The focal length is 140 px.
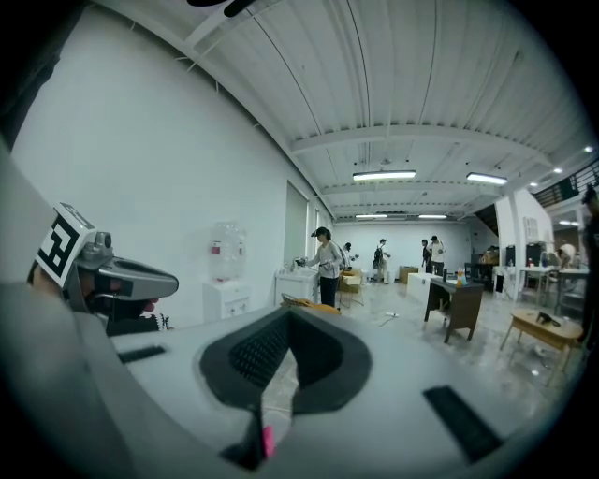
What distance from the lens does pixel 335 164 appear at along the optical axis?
101.99 inches

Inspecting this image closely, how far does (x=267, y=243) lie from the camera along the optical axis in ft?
6.021

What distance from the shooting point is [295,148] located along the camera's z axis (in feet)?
6.675

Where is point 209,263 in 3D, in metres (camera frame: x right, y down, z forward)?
(-0.675, 0.202, 1.036)

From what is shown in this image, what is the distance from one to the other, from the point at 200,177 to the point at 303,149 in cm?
158.9

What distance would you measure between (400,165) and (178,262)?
11.977 feet

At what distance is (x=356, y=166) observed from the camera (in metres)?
2.567

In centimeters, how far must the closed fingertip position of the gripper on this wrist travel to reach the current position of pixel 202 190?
128.2

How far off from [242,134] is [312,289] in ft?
7.256

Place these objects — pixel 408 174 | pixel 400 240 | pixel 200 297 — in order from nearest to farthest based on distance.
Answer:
1. pixel 200 297
2. pixel 408 174
3. pixel 400 240

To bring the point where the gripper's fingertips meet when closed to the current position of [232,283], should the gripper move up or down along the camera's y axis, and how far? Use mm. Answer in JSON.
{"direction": "down", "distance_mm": 286}

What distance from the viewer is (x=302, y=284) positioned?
1.829m

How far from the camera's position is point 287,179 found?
2.394 metres

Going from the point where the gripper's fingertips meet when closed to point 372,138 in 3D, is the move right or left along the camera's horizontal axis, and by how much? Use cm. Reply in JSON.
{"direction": "right", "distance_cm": 109.2}

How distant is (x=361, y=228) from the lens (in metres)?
4.930

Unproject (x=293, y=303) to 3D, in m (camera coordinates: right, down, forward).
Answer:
(-0.005, 0.631, 1.302)

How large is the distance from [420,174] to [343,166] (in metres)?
1.829

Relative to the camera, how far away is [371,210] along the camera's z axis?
4.495 m

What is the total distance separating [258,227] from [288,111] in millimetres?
1587

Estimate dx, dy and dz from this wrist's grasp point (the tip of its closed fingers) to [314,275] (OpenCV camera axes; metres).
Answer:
(0.297, 0.489, 1.907)

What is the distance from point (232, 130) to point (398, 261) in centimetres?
580.1

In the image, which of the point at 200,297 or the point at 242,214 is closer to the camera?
the point at 200,297

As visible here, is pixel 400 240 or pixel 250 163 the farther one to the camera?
pixel 400 240

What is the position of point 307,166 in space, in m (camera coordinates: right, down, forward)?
(0.277, -1.477, 2.733)

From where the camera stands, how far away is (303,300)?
1363mm

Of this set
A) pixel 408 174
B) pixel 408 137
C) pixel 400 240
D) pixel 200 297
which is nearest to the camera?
pixel 200 297

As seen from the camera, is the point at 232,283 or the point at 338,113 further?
the point at 338,113
